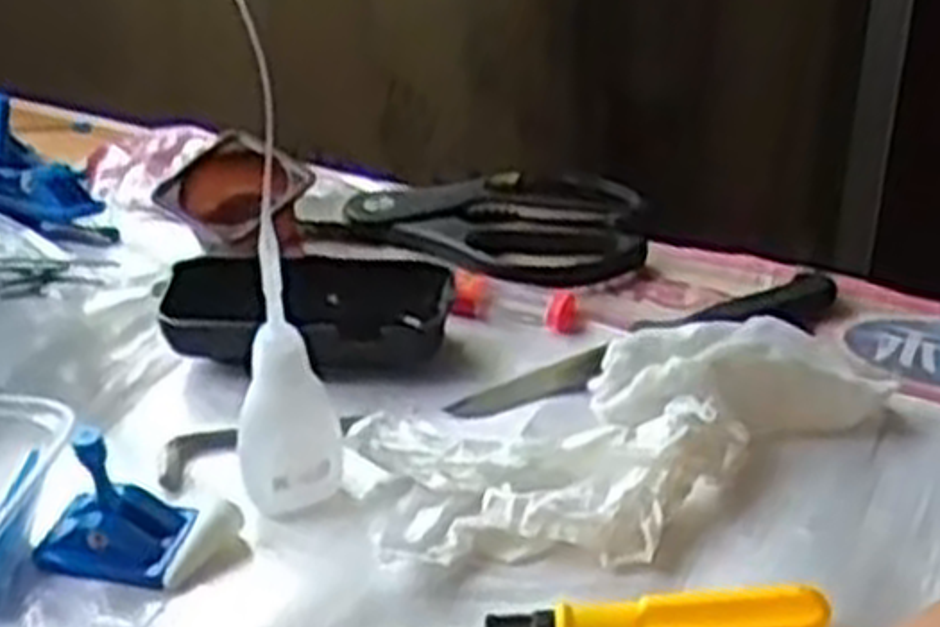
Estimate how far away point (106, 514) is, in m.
0.430
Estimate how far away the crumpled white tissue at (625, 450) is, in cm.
49.2
